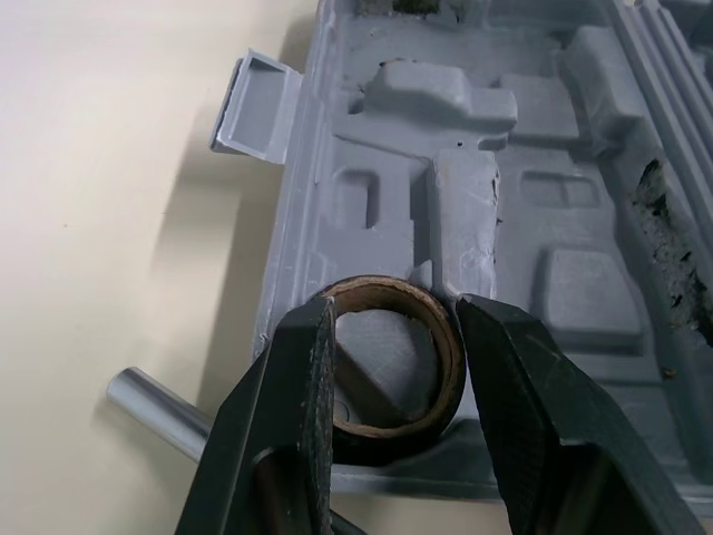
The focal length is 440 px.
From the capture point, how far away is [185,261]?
0.391ft

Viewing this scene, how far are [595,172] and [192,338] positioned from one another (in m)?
0.129

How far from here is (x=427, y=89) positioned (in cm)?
14.6

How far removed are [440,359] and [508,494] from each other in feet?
0.111

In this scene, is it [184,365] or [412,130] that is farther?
[412,130]

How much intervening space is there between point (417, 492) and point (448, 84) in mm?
125

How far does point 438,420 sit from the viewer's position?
3.51 inches

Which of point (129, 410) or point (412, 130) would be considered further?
point (412, 130)

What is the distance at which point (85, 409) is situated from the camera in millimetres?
98

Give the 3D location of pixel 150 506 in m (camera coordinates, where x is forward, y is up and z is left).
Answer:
(0.090, -0.049, 0.043)

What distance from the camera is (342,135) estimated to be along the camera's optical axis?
0.134m

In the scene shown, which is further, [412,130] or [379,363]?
[412,130]

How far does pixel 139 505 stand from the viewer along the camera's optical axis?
0.090 meters

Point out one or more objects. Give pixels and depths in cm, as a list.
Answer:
- brown tape roll (384, 373): 9.8 cm

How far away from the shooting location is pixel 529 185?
0.133 m

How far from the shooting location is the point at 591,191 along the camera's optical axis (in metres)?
0.134

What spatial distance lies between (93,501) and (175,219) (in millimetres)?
72

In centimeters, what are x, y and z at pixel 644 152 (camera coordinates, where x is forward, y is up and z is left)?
(13.9, 3.8, -9.1)
